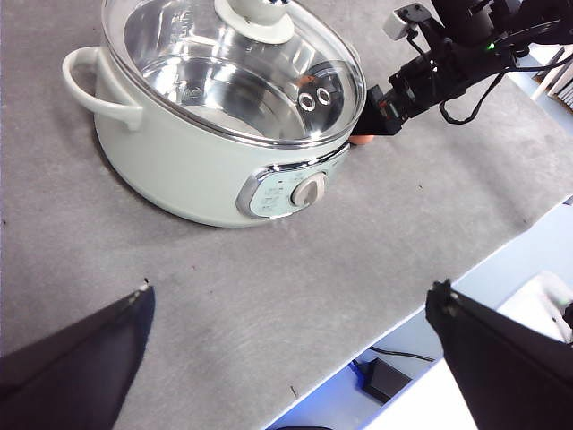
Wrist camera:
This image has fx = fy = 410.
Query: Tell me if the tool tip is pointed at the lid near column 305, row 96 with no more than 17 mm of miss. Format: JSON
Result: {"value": false}
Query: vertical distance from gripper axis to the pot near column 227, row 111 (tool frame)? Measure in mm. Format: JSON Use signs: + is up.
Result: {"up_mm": 17}
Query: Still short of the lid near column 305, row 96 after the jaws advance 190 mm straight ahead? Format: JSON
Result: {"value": true}
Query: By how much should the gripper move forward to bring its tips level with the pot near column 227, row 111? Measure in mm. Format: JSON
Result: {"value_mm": 393}
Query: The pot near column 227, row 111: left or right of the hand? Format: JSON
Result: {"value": "left"}
